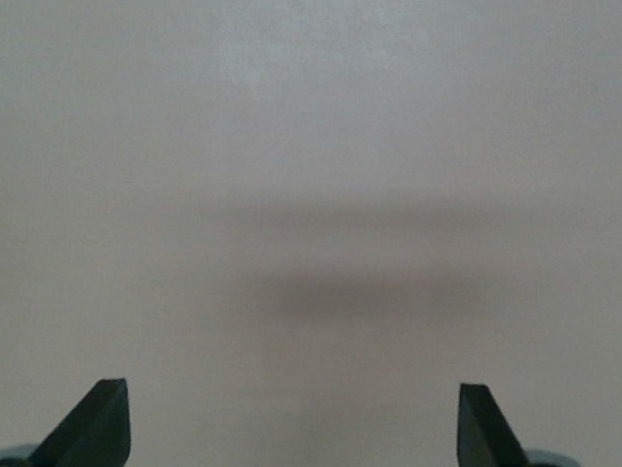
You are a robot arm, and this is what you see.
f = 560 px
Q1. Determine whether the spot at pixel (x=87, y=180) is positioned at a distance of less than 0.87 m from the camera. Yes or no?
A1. yes

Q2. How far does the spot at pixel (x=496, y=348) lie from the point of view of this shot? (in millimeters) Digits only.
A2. 596

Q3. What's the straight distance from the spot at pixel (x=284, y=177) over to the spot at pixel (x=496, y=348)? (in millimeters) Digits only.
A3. 287

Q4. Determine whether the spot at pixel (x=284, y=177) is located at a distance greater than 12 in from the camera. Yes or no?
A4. yes

